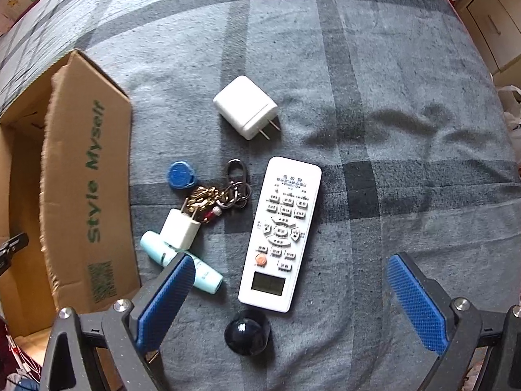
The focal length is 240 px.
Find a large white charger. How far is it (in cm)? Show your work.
Position in the image: (246, 106)
Edges: (230, 124), (263, 91)
Apparent span = √((263 - 230)² + (124 - 91)²) = 47 px
Physical span ≈ 4.3 cm
Distance = focal length × physical span / apparent span = 240 × 4.3 / 47 = 22.0 cm
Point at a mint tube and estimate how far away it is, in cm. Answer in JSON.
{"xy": [207, 277], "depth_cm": 18.6}
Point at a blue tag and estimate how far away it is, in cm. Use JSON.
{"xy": [181, 175], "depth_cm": 20.9}
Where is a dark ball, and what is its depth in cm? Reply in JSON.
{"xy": [247, 332], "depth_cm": 16.4}
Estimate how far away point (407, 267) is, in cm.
10.0
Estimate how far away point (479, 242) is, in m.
0.198
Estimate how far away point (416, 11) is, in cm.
24.4
